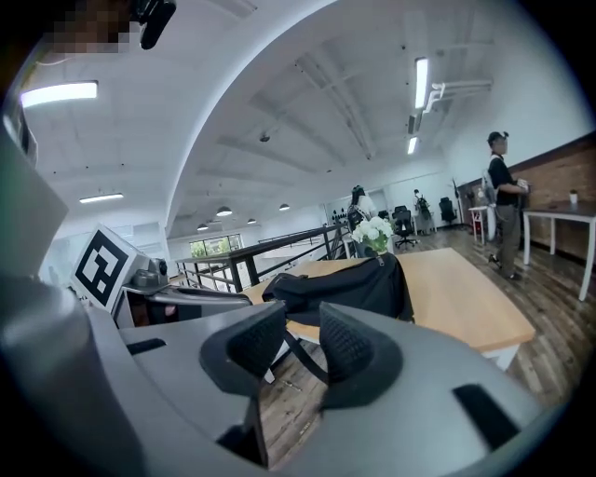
The z-distance from the camera to pixel [171, 282] is 1.55 m.
The z-distance from the camera to pixel [222, 162] is 3.56 m.
Depth-wise, pixel [293, 206] exceeds pixel [293, 114] by 3.96 m.
Pixel [194, 155] is at a depth of 1.22 m.
The camera sees pixel [404, 221] at a depth of 3.27 m.
Pixel [331, 130] appears at a camera distance of 3.30 m.
